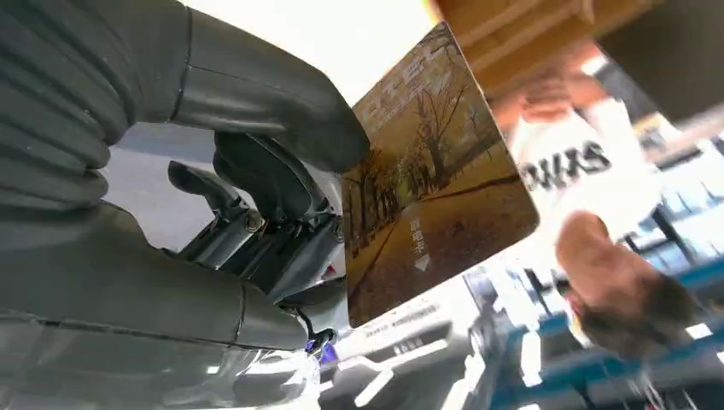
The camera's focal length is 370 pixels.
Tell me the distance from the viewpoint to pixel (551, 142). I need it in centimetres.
Around 82.5 cm.
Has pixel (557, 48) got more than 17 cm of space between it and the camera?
Yes.
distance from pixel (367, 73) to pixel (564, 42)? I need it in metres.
Around 0.228 m.
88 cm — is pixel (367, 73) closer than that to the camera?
Yes.
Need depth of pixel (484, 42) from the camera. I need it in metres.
Around 0.307 m.
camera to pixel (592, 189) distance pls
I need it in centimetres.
Around 82.0 cm.
